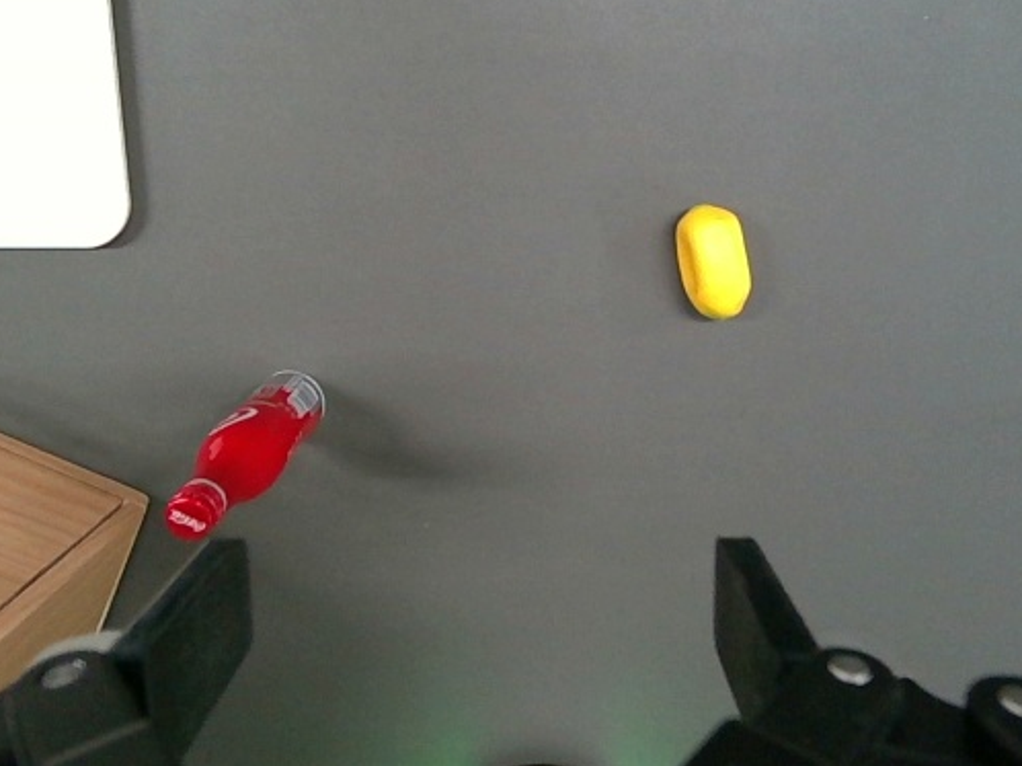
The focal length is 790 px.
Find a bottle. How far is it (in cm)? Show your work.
Position in the image: (251, 444)
Endpoints: (214, 428), (269, 483)
Size in pixels = sqrt((269 - 214)^2 + (483 - 428)^2) = 78 px
True size: about 5.0 cm
Distance = focal length * true size / size in pixels = 790 * 5.0 / 78 = 50.6 cm
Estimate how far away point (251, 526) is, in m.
0.633
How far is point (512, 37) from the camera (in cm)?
55.7
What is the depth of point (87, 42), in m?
0.558
